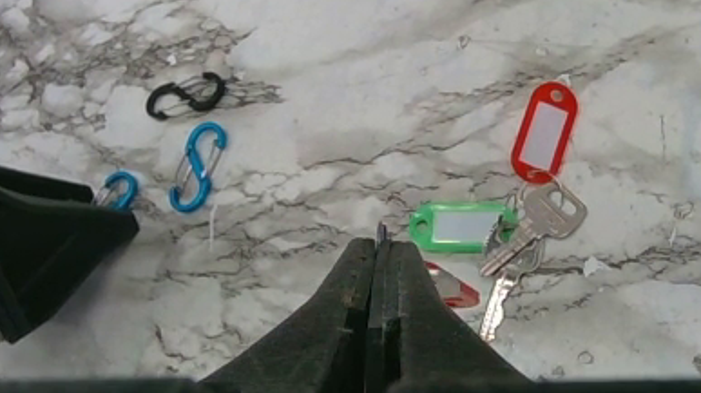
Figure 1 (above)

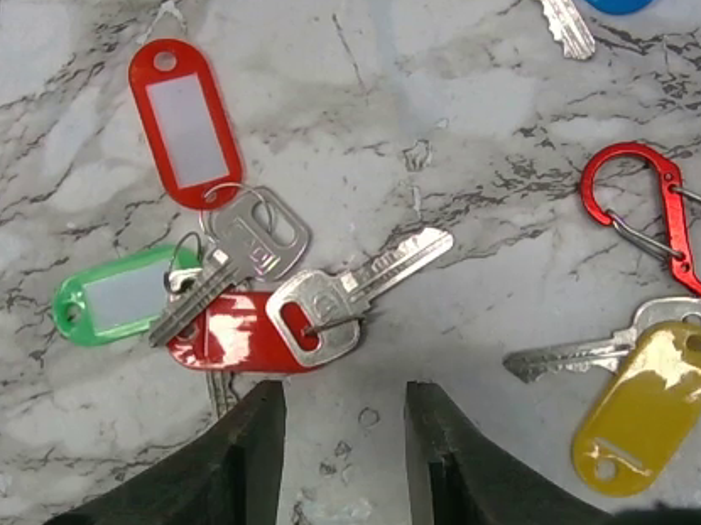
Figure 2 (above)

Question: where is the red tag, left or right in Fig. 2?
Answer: left

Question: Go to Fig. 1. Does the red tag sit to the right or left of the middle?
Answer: right

